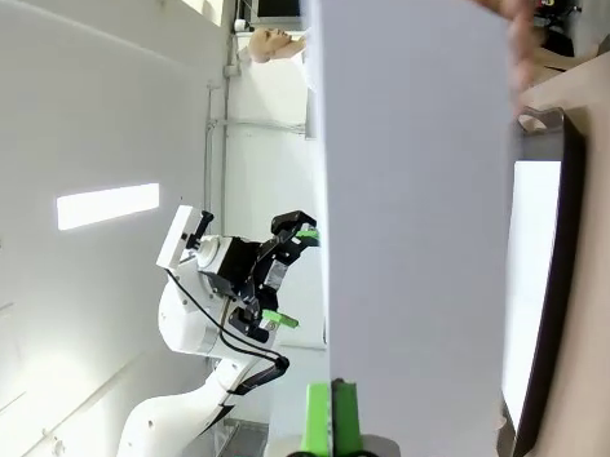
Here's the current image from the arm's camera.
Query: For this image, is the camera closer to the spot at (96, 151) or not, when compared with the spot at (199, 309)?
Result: no
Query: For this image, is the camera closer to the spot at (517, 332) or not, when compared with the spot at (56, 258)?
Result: yes
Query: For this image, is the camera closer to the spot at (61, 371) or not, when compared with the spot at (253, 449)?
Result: yes
